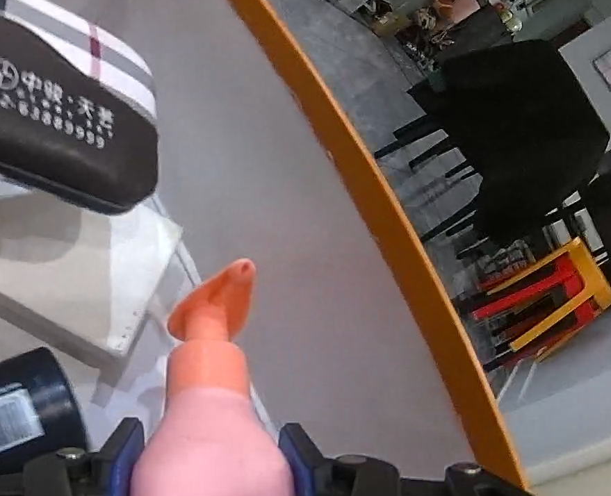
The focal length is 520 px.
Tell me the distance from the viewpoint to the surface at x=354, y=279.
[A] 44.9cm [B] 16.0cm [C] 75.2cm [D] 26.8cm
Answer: B
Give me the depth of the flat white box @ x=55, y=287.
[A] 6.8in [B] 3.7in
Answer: A
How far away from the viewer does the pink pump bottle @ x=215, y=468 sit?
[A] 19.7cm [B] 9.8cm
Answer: B
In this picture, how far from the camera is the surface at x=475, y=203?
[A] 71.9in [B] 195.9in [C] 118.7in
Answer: A
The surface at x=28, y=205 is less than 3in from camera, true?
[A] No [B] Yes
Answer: A
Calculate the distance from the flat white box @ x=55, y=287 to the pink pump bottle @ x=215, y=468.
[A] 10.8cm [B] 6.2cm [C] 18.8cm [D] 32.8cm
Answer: A
